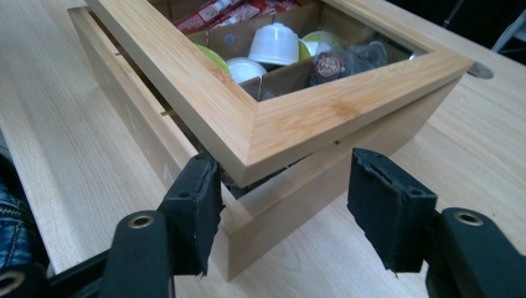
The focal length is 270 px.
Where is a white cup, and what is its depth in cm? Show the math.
Position in the image: (274, 49)
Opposite edges: (253, 40), (298, 46)
Span in pixels = sqrt((298 - 253)^2 + (46 - 40)^2) = 45 px
Physical span ≈ 3.9 cm
Distance from the camera = focal length * physical span / span in pixels = 270 * 3.9 / 45 = 23.4 cm
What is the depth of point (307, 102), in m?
0.121
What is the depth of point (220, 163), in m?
0.094
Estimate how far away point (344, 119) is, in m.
0.116
